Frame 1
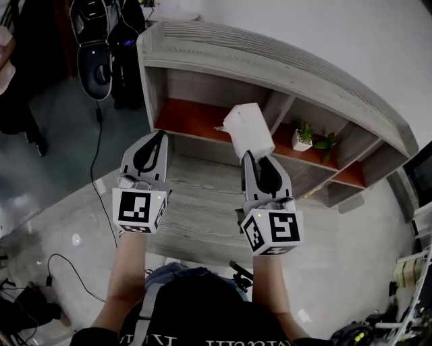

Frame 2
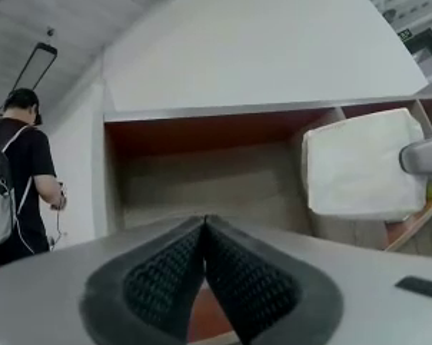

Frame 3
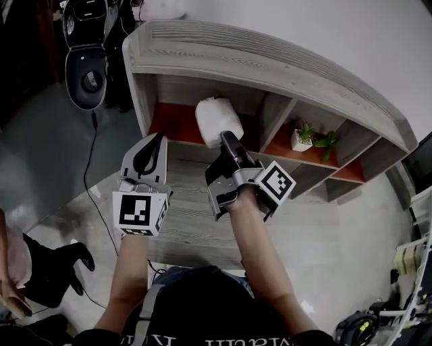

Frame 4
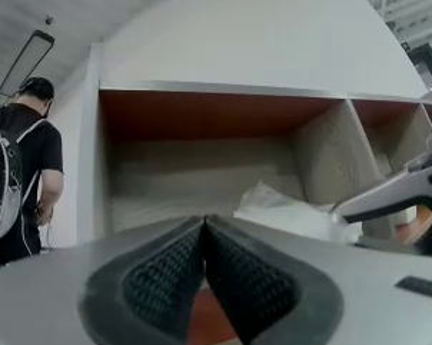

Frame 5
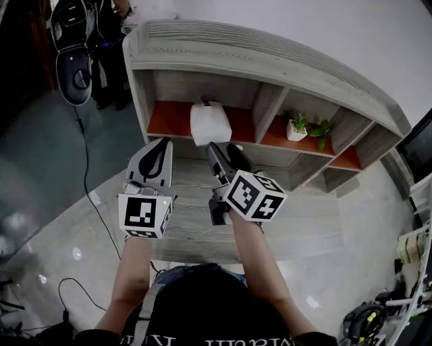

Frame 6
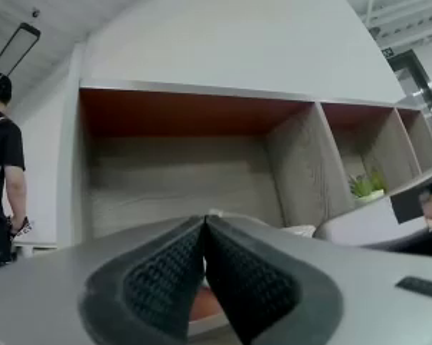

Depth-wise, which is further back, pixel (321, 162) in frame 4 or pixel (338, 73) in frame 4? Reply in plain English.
Seen from the camera, of pixel (321, 162) in frame 4 and pixel (338, 73) in frame 4 the further one is pixel (338, 73) in frame 4.
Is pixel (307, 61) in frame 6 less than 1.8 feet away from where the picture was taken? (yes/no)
No.
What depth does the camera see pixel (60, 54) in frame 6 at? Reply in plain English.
Pixel (60, 54) in frame 6 sits 5.7 feet from the camera.
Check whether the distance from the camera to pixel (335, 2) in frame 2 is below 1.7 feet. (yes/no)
No.
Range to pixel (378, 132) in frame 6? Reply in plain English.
From where the picture was taken, pixel (378, 132) in frame 6 is about 1.5 feet away.
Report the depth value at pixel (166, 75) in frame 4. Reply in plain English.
By my estimate, pixel (166, 75) in frame 4 is 3.9 feet from the camera.
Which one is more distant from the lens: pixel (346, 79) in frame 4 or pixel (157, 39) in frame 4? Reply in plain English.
Of pixel (346, 79) in frame 4 and pixel (157, 39) in frame 4, the one with the larger depth is pixel (157, 39) in frame 4.
